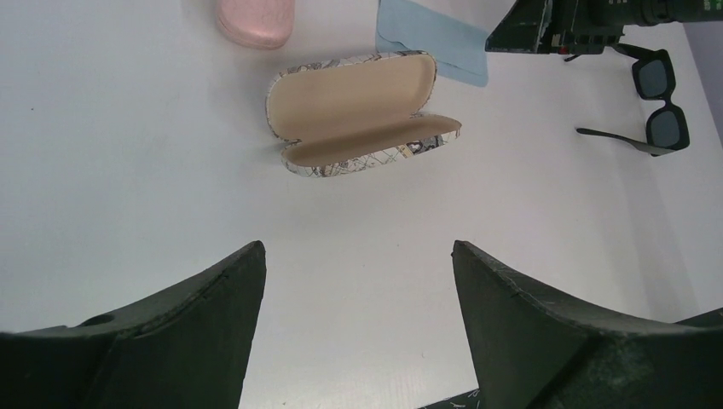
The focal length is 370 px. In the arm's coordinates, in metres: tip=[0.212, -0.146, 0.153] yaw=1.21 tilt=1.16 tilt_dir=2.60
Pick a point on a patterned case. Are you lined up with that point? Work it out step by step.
Patterned case: pixel (410, 149)
Spot straight below the gripper: (288, 273)
Gap right in the picture ≈ 0.081 m
Gap up in the picture ≈ 0.094 m
Picture right, in the arm's axes = (cos(yaw), sin(yaw)) = (cos(1.21), sin(1.21)) = (0.353, 0.936)
Picture up, in the arm's axes = (-sin(yaw), cos(yaw)) = (-0.936, 0.353)
Move = gap right * picture right + gap up * picture up = 0.081 * (0.353, 0.936) + 0.094 * (-0.936, 0.353) = (-0.059, 0.109) m
New position = tip + move = (0.212, -0.146) + (-0.059, 0.109) = (0.153, -0.037) m
Length of the move = sqrt((-0.059)^2 + 0.109^2) = 0.124 m
Lined up (within 0.02 m)? 0.124 >= 0.02, so no
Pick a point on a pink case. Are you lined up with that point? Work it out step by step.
Pink case: pixel (254, 20)
Spot straight below the gripper: (288, 273)
Gap right in the picture ≈ -0.041 m
Gap up in the picture ≈ 0.191 m
Picture right, in the arm's axes = (cos(yaw), sin(yaw)) = (cos(1.21), sin(1.21)) = (0.353, 0.936)
Picture up, in the arm's axes = (-sin(yaw), cos(yaw)) = (-0.936, 0.353)
Move = gap right * picture right + gap up * picture up = -0.041 * (0.353, 0.936) + 0.191 * (-0.936, 0.353) = (-0.193, 0.029) m
New position = tip + move = (0.212, -0.146) + (-0.193, 0.029) = (0.019, -0.117) m
Length of the move = sqrt((-0.193)^2 + 0.029^2) = 0.195 m
Lined up (within 0.02 m)? 0.195 >= 0.02, so no
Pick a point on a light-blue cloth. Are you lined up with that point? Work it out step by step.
Light-blue cloth: pixel (413, 27)
Spot straight below the gripper: (288, 273)
Gap right in the picture ≈ 0.118 m
Gap up in the picture ≈ 0.256 m
Picture right, in the arm's axes = (cos(yaw), sin(yaw)) = (cos(1.21), sin(1.21)) = (0.353, 0.936)
Picture up, in the arm's axes = (-sin(yaw), cos(yaw)) = (-0.936, 0.353)
Move = gap right * picture right + gap up * picture up = 0.118 * (0.353, 0.936) + 0.256 * (-0.936, 0.353) = (-0.198, 0.201) m
New position = tip + move = (0.212, -0.146) + (-0.198, 0.201) = (0.014, 0.055) m
Length of the move = sqrt((-0.198)^2 + 0.201^2) = 0.282 m
Lined up (within 0.02 m)? 0.282 >= 0.02, so no
